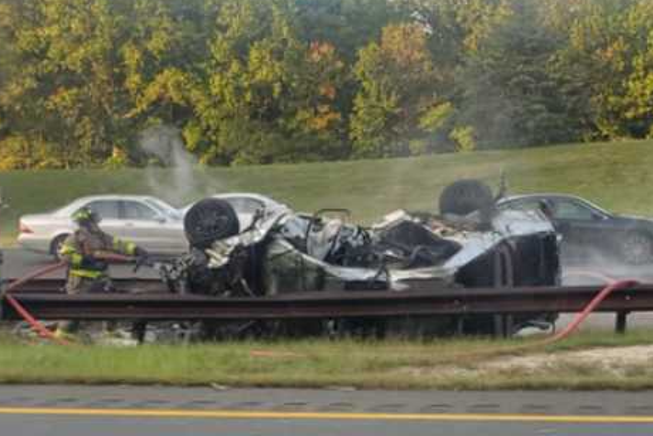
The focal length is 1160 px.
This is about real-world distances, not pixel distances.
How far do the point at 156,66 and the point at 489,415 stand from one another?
62.9 m

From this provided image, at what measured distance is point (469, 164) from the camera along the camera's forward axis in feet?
162

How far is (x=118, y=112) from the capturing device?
68.0 meters

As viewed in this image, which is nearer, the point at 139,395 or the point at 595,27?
the point at 139,395

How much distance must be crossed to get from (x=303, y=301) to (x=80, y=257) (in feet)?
9.81

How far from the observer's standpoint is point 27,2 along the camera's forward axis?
40085 millimetres

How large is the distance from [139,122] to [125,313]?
189 feet

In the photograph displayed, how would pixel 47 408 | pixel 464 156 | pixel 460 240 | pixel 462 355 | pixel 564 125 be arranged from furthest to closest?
1. pixel 564 125
2. pixel 464 156
3. pixel 460 240
4. pixel 462 355
5. pixel 47 408

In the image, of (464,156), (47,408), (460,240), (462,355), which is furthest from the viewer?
(464,156)

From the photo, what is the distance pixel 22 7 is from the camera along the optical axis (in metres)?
39.8

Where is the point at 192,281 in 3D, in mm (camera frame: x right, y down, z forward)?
(-1431, 682, 12423)

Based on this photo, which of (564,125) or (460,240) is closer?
(460,240)

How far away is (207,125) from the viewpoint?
68.0 metres

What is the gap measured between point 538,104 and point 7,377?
5152 centimetres

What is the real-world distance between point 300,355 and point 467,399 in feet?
7.33

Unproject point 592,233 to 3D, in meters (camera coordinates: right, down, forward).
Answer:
(4.94, 0.29, 21.41)

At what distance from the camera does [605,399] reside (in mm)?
8662

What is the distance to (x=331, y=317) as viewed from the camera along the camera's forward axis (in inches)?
452

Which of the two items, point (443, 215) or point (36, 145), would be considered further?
point (36, 145)

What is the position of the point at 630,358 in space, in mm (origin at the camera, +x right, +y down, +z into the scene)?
(2682, 1238, 10172)

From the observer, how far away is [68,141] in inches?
2633

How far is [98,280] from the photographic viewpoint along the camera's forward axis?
517 inches

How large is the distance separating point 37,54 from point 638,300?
2377 inches
